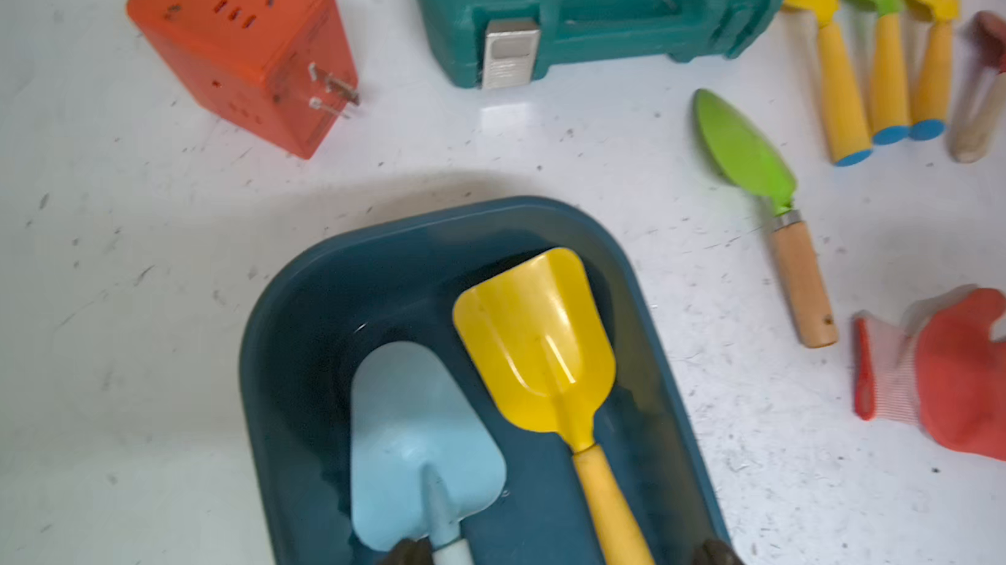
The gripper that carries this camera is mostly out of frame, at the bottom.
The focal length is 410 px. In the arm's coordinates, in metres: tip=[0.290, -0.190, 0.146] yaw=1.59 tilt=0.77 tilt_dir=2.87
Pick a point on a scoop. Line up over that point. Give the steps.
Scoop: pixel (535, 342)
Spot straight below the gripper: (499, 496)
Offset right in the image ≈ 0.014 m
Offset up in the image ≈ 0.073 m
Image right, in the arm's axes = (cos(yaw), sin(yaw)) = (cos(1.59), sin(1.59)) = (-0.019, 1.000)
Image up, in the arm's axes = (-sin(yaw), cos(yaw)) = (-1.000, -0.019)
Move = offset right · image right + offset up · image up = 0.014 · (-0.019, 1.000) + 0.073 · (-1.000, -0.019) = (-0.073, 0.013) m
Target = tip + move = (0.290, -0.190) + (-0.073, 0.013) = (0.217, -0.177) m
Length of the move = √((-0.073)² + 0.013²) = 0.074 m
Lined up before moving (within 0.02 m)? 0.074 ≥ 0.02, so no
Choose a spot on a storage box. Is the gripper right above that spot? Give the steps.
Storage box: pixel (280, 375)
Spot straight below the gripper: (499, 496)
Offset right in the image ≈ -0.096 m
Offset up in the image ≈ 0.051 m
Image right, in the arm's axes = (cos(yaw), sin(yaw)) = (cos(1.59), sin(1.59)) = (-0.019, 1.000)
Image up, in the arm's axes = (-sin(yaw), cos(yaw)) = (-1.000, -0.019)
Move = offset right · image right + offset up · image up = -0.096 · (-0.019, 1.000) + 0.051 · (-1.000, -0.019) = (-0.049, -0.097) m
Target = tip + move = (0.290, -0.190) + (-0.049, -0.097) = (0.241, -0.287) m
Length of the move = √((-0.049)² + (-0.097)²) = 0.109 m
Lined up (within 0.02 m)? 0.109 ≥ 0.02, so no
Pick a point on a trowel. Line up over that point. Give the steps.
Trowel: pixel (421, 446)
Spot straight below the gripper: (499, 496)
Offset right in the image ≈ -0.040 m
Offset up in the image ≈ 0.024 m
Image right, in the arm's axes = (cos(yaw), sin(yaw)) = (cos(1.59), sin(1.59)) = (-0.019, 1.000)
Image up, in the arm's axes = (-sin(yaw), cos(yaw)) = (-1.000, -0.019)
Move = offset right · image right + offset up · image up = -0.040 · (-0.019, 1.000) + 0.024 · (-1.000, -0.019) = (-0.023, -0.040) m
Target = tip + move = (0.290, -0.190) + (-0.023, -0.040) = (0.267, -0.230) m
Length of the move = √((-0.023)² + (-0.040)²) = 0.046 m
Lined up before moving (within 0.02 m)? 0.046 ≥ 0.02, so no
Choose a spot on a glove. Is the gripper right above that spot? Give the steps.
Glove: pixel (995, 388)
Spot straight below the gripper: (499, 496)
Offset right in the image ≈ 0.364 m
Offset up in the image ≈ 0.061 m
Image right, in the arm's axes = (cos(yaw), sin(yaw)) = (cos(1.59), sin(1.59)) = (-0.019, 1.000)
Image up, in the arm's axes = (-sin(yaw), cos(yaw)) = (-1.000, -0.019)
Move = offset right · image right + offset up · image up = 0.364 · (-0.019, 1.000) + 0.061 · (-1.000, -0.019) = (-0.068, 0.363) m
Target = tip + move = (0.290, -0.190) + (-0.068, 0.363) = (0.222, 0.173) m
Length of the move = √((-0.068)² + 0.363²) = 0.369 m
Lined up (within 0.02 m)? 0.369 ≥ 0.02, so no
